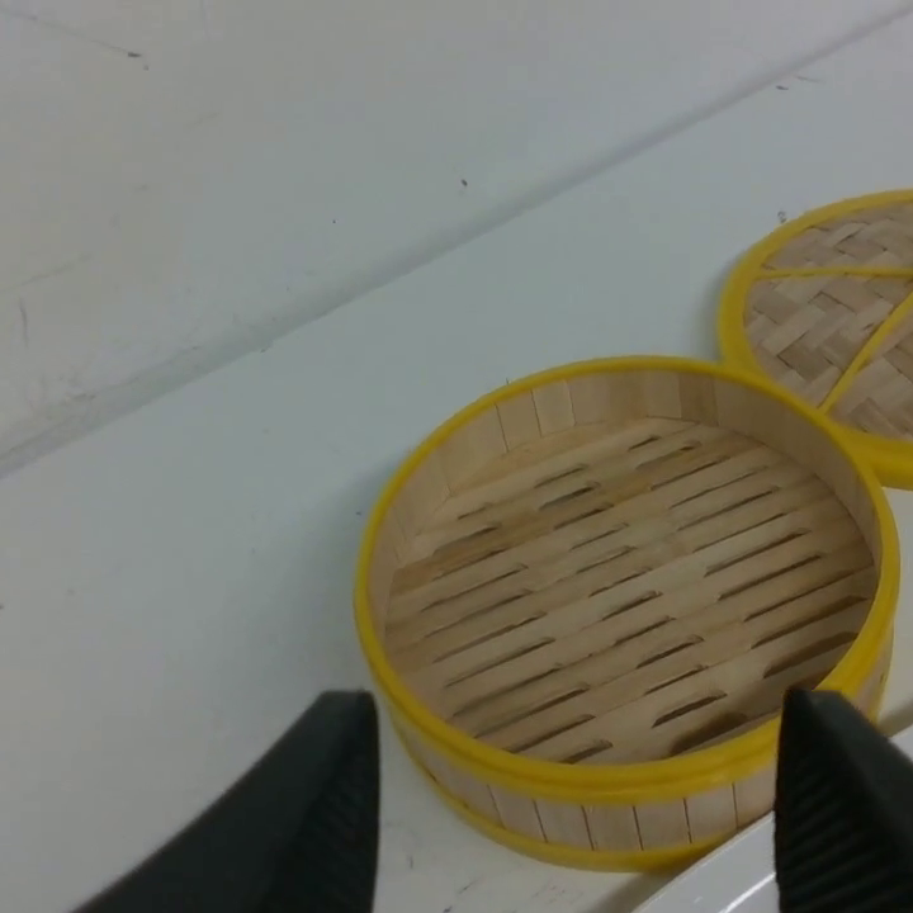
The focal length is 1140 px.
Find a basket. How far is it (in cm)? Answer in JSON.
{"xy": [632, 549], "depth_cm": 51.9}
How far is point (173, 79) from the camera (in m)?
0.592
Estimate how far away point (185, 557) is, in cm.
59.4
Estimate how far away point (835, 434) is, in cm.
49.7
